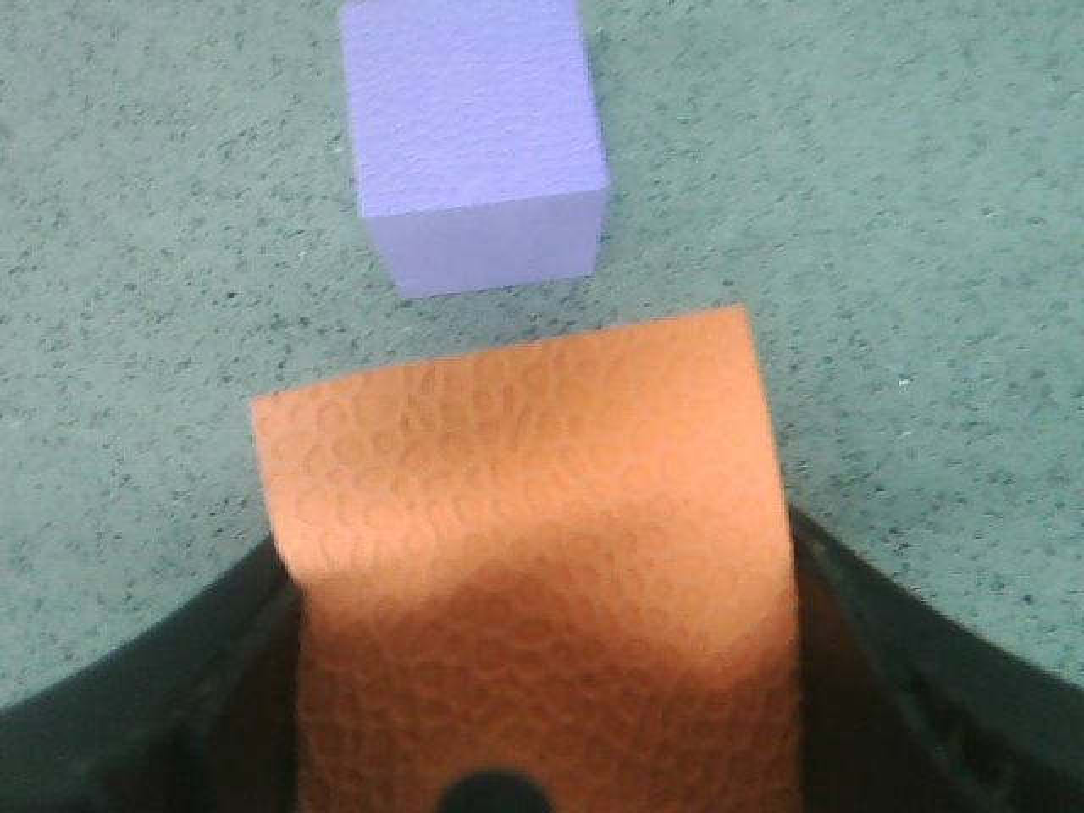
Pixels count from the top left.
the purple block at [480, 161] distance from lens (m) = 0.202
